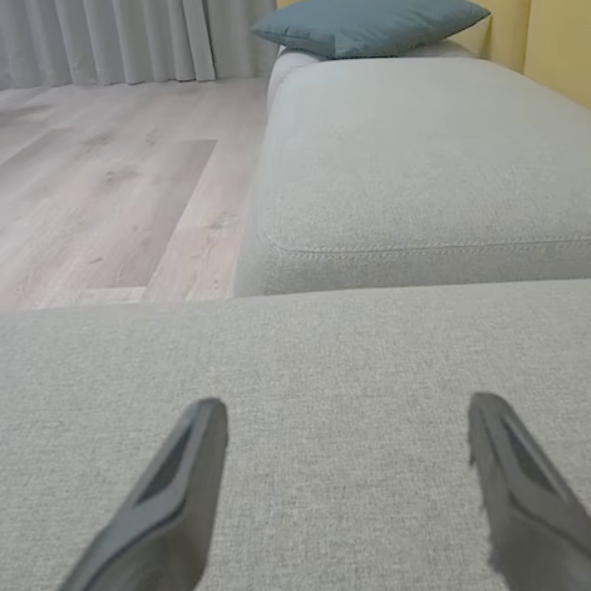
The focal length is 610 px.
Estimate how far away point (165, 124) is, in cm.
254.7
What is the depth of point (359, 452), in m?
0.277
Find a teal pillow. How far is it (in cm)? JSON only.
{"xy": [387, 19], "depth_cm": 153.3}
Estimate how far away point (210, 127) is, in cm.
249.4
